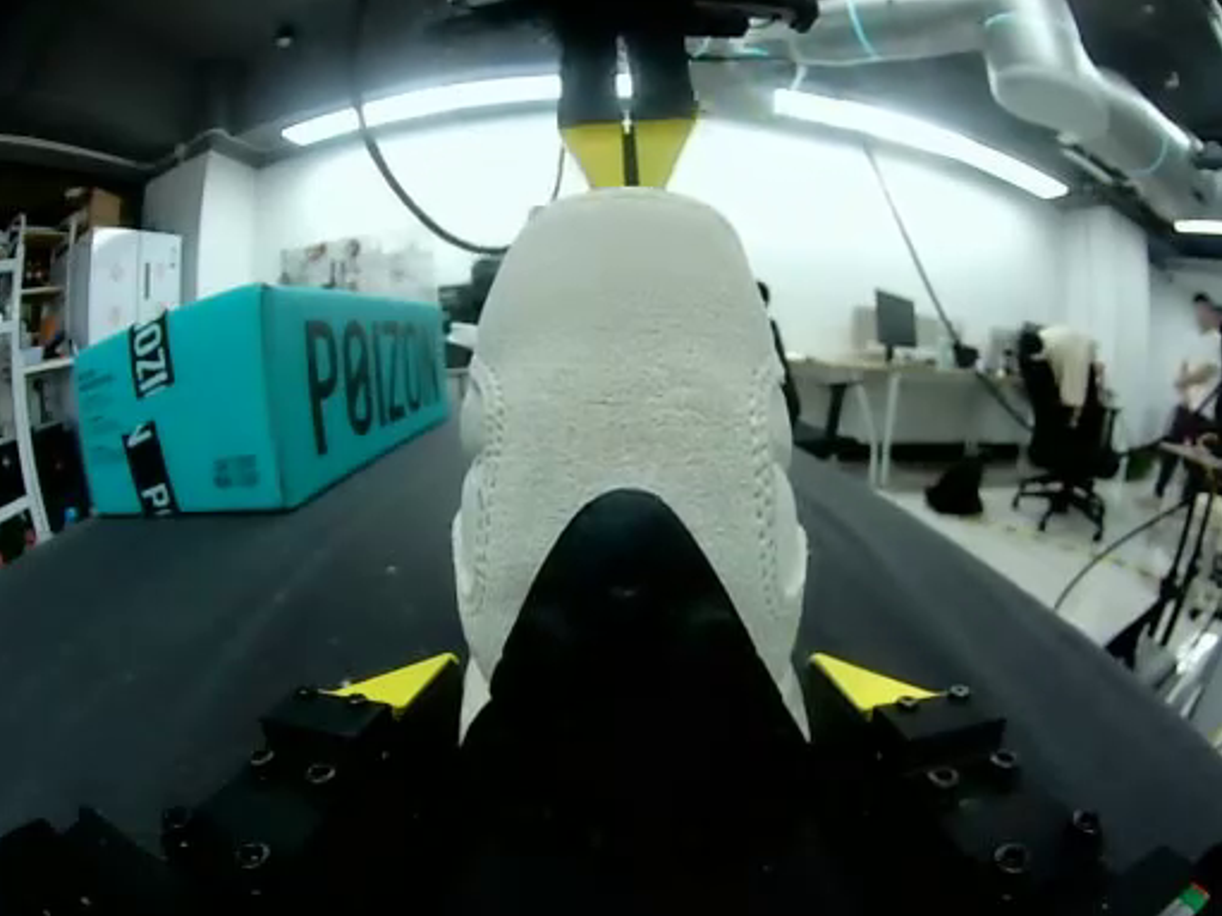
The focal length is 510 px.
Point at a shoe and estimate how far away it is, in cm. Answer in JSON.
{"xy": [625, 371], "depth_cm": 7.2}
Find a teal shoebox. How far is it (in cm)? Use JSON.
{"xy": [242, 400], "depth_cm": 26.0}
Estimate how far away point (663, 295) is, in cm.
7.4
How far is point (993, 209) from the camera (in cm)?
293.1
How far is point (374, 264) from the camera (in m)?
2.73
